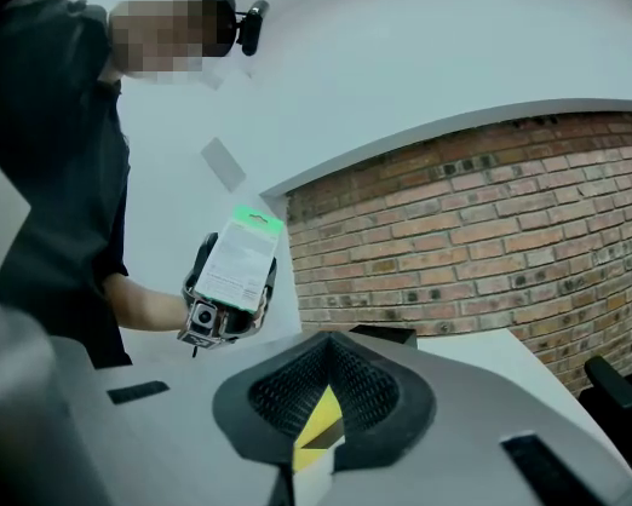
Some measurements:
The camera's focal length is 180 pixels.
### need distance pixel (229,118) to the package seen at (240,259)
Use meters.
1.006 meters

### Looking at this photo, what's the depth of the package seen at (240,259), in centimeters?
21.2 centimeters

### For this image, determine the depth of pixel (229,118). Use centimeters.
80.1 centimeters

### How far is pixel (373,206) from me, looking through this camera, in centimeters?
65.8 centimeters

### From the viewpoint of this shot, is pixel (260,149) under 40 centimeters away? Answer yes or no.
No

